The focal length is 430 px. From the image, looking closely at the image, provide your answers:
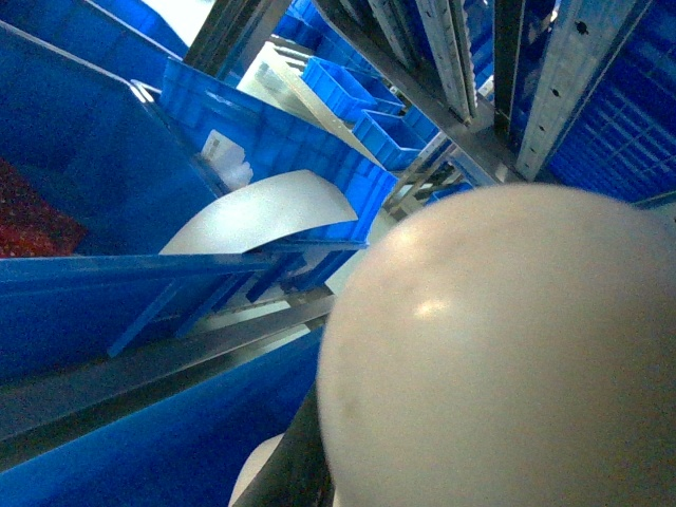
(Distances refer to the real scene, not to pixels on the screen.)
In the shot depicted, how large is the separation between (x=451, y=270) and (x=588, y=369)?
0.073 feet

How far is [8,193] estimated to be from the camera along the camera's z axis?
1.626ft

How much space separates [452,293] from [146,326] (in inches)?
17.14

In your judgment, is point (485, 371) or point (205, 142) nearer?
point (485, 371)

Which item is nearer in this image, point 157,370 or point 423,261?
point 423,261

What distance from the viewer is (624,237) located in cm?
6.3

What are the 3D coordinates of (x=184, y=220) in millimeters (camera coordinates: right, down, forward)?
(-230, -60, 591)

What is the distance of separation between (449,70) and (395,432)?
64.6 cm

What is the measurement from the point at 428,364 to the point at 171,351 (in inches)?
19.50

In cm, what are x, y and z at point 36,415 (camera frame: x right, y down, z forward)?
(-26.0, 12.7, 35.1)

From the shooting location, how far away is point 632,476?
5.2 cm

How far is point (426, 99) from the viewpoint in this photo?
780 mm

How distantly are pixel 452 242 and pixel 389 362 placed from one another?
21 millimetres

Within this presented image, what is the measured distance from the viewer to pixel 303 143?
2.203 feet

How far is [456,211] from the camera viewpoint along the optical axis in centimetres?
7.3

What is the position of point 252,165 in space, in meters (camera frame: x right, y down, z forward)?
(-0.136, -0.139, 0.599)

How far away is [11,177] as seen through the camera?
516 millimetres

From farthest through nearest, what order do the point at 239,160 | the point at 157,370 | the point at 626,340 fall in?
the point at 239,160 → the point at 157,370 → the point at 626,340

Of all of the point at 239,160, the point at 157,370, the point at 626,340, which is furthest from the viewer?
the point at 239,160

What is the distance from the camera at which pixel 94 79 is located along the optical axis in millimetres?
594

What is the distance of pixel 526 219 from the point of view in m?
0.07

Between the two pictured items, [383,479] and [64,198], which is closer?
[383,479]

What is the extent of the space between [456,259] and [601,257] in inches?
0.79
